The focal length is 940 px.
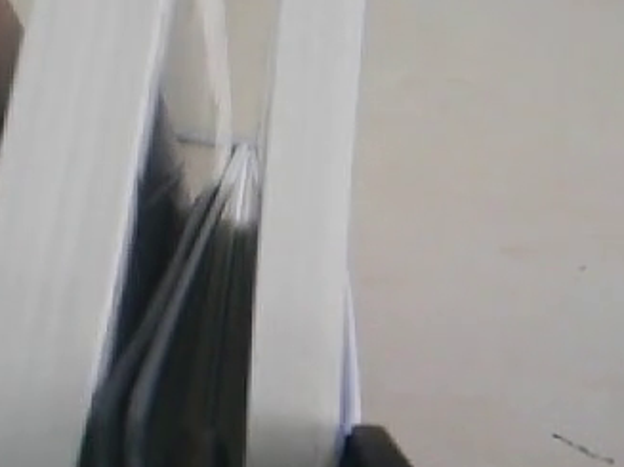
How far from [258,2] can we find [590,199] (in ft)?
0.460

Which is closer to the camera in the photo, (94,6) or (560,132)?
(94,6)

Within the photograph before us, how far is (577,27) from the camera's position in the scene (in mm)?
351

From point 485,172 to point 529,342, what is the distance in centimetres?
6.2

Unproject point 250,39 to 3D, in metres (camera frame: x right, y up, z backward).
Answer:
(-0.023, 0.072, -0.347)

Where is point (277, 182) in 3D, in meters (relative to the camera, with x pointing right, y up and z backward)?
(-0.005, 0.007, -0.123)

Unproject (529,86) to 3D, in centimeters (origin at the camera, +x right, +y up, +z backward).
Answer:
(7.9, 5.4, -34.6)

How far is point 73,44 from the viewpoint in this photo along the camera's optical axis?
4.89 inches

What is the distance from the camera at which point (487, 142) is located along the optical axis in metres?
0.342

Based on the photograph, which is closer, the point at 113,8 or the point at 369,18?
the point at 113,8

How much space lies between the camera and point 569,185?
33.9 centimetres

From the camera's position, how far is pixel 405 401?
32.3cm

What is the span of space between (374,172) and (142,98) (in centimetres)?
22.0

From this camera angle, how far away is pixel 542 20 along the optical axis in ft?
1.152

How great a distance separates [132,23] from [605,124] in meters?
0.255

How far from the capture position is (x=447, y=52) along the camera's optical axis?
0.348m

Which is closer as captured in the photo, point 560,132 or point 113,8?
point 113,8

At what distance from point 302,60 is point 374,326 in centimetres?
20.9

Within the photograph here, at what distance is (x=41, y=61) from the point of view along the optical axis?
0.124 metres

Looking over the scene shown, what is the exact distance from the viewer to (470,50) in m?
0.348

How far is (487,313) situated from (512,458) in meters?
0.050
